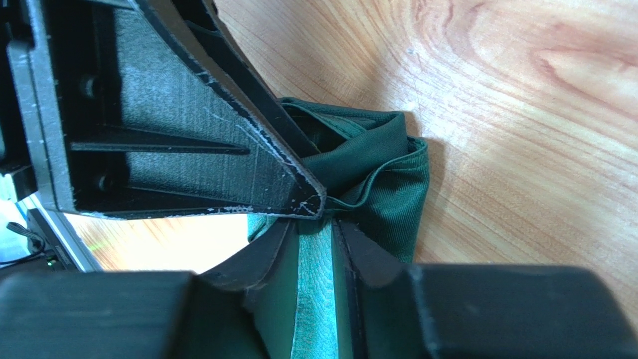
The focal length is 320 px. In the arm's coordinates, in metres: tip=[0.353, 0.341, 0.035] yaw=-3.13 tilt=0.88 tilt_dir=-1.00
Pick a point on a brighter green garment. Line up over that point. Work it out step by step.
Brighter green garment: at (369, 167)
Spot straight below the gripper: (332, 207)
Offset right in the image ≈ 0.027 m
Offset up in the image ≈ 0.025 m
Image right, in the arm's axes = (cos(yaw), sin(yaw)) = (cos(-3.13), sin(-3.13)) = (-1.000, -0.012)
Image up, in the arm's axes = (-sin(yaw), cos(yaw)) = (0.012, -1.000)
Move = offset right · image right + offset up · image up = 0.027 · (-1.000, -0.012) + 0.025 · (0.012, -1.000) = (-0.027, -0.025) m
Goal = tip + move = (0.353, 0.341) + (-0.027, -0.025) = (0.326, 0.316) m
Distance to move = √((-0.027)² + (-0.025)²) = 0.037 m
Lined up before moving (within 0.02 m)? 0.037 ≥ 0.02, so no
